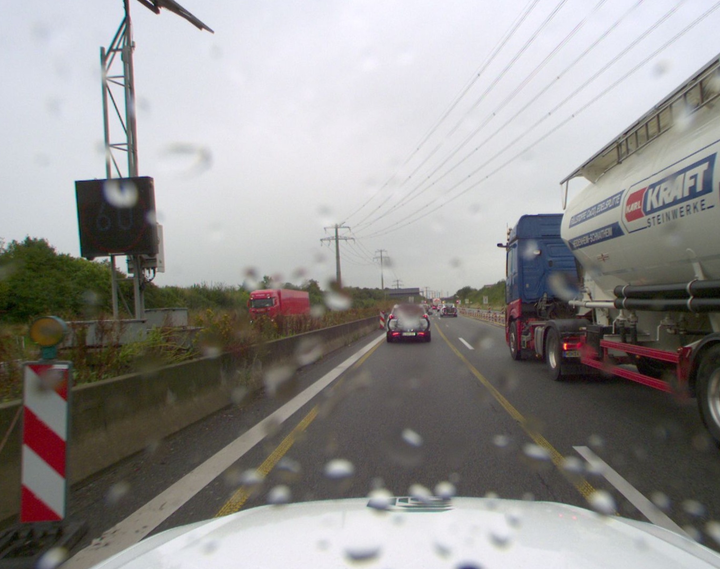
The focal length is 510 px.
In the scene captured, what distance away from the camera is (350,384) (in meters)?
9.96

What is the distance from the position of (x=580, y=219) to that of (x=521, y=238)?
4486 mm

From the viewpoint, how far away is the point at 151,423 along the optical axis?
5.95 m

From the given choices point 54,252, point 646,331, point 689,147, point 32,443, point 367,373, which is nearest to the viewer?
point 32,443

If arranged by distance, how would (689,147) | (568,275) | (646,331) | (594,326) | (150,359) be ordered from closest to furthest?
(689,147), (150,359), (646,331), (594,326), (568,275)

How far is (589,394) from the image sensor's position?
8.11 meters

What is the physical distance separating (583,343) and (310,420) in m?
4.94

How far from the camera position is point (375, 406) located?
7.66 metres

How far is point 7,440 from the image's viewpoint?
4002 mm

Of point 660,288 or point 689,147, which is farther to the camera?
point 660,288

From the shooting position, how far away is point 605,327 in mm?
8519

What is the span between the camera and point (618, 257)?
268 inches

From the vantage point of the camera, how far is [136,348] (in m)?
6.56

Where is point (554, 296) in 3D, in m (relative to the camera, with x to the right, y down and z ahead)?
(4.83, 0.28, 12.26)

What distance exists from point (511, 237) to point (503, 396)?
21.5 feet

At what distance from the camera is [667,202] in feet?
17.3

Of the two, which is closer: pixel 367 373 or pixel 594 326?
pixel 594 326

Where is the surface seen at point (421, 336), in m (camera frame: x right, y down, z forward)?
(2.46, 1.97, 19.42)

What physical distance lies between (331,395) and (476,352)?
8072 millimetres

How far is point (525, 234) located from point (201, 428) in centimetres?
898

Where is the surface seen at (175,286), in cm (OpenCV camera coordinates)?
(-2511, 32, 7350)

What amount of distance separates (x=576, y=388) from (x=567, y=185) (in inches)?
138
